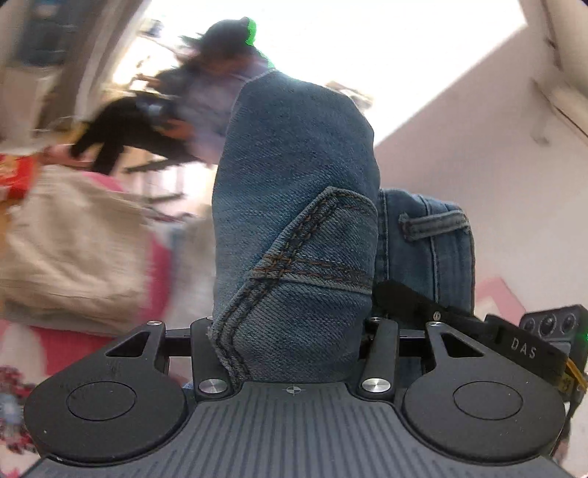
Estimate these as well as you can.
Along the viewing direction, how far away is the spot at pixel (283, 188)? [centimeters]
The spot at pixel (283, 188) sits about 8.9 cm away.

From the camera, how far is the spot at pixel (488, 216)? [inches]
About 58.1 in from the camera.

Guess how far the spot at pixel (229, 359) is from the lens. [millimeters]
Roughly 72 mm from the viewpoint.

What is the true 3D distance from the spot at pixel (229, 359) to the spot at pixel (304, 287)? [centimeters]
~3.0 cm

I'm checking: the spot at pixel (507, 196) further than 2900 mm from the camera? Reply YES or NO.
NO

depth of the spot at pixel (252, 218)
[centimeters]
It's roughly 8.8 cm from the lens.

